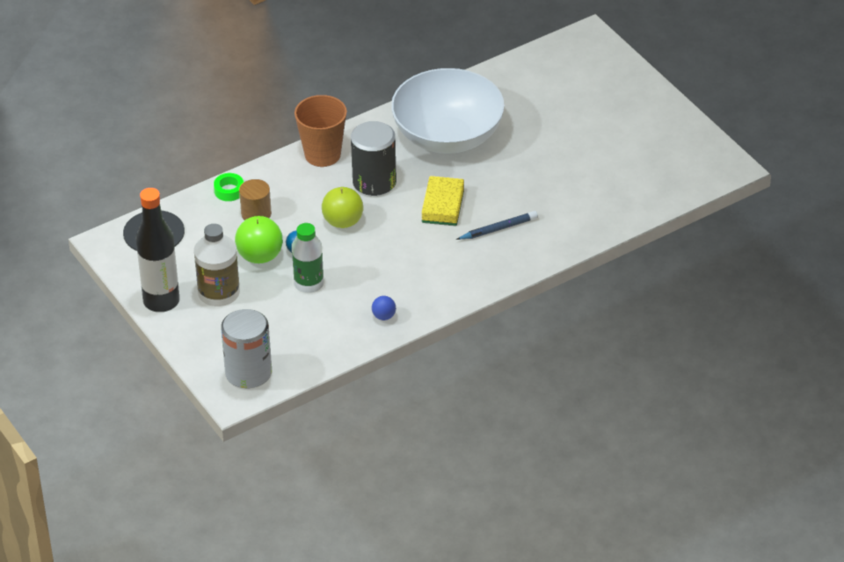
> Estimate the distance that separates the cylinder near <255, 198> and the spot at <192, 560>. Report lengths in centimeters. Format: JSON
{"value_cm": 78}
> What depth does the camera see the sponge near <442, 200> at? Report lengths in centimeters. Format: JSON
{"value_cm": 467}
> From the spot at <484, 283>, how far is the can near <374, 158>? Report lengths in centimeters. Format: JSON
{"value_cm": 29}
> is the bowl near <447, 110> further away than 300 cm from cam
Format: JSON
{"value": true}
